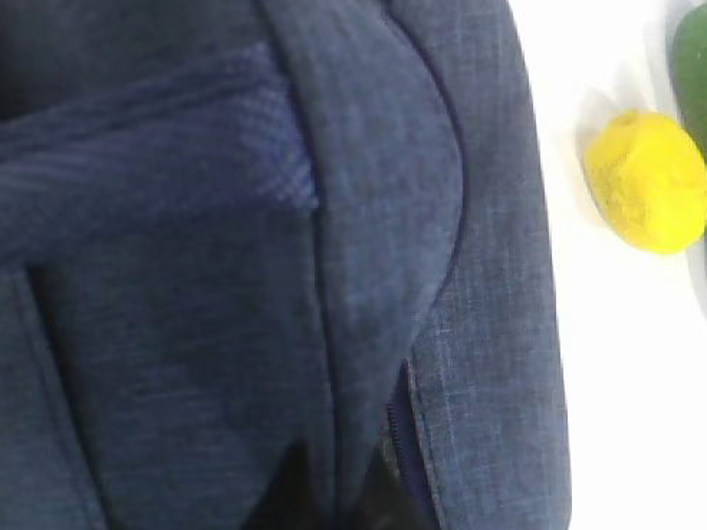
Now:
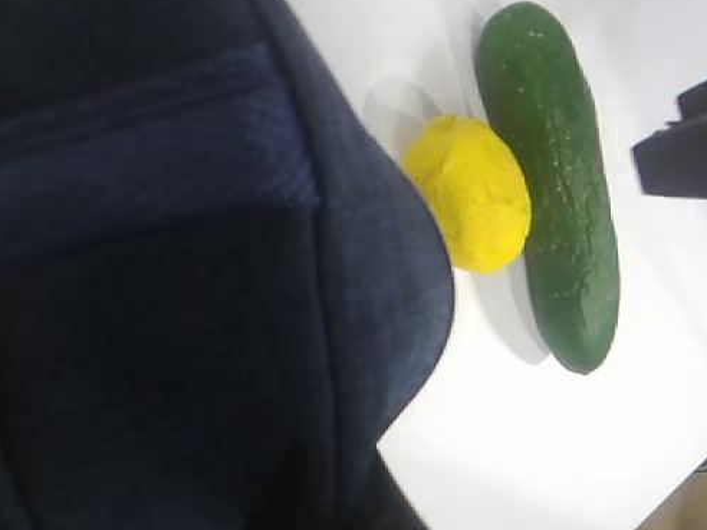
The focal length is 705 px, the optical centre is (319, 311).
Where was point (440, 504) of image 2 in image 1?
[623, 477]
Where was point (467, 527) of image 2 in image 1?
[650, 501]
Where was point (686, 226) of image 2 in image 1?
out of view
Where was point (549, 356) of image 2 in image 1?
out of view
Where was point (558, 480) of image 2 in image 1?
out of view
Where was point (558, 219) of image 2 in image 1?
out of view
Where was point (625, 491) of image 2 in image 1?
out of view
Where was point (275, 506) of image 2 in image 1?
on the gripper
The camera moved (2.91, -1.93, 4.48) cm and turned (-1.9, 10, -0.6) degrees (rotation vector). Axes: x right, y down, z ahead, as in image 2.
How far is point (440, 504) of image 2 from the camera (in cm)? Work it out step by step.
Match in image 1: (623, 477)
Lens distortion: small
With the camera's turn undone = (623, 477) rotated by (1.9, -10, 0.6) degrees = (483, 446)
Disparity in y = 446 - 504 = -58 px
Pixels from centre = 446 - 311 = 135 px
Depth = (focal length × move down - pixels from centre × move ahead) / disparity = (705 × (-1.93) - 135 × 4.48) / (-58) = (-1360.65 - 604.8) / (-58) = -1965.45 / (-58) = 33.9 cm
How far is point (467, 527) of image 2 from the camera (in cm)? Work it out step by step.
Match in image 1: (650, 501)
Lens distortion: small
With the camera's turn undone = (650, 501) rotated by (1.9, -10, 0.6) degrees = (506, 468)
Disparity in y = 468 - 527 = -59 px
Pixels from centre = 468 - 311 = 157 px
Depth = (focal length × move down - pixels from centre × move ahead) / disparity = (705 × (-1.93) - 157 × 4.48) / (-59) = (-1360.65 - 703.36) / (-59) = -2064.01 / (-59) = 35.0 cm
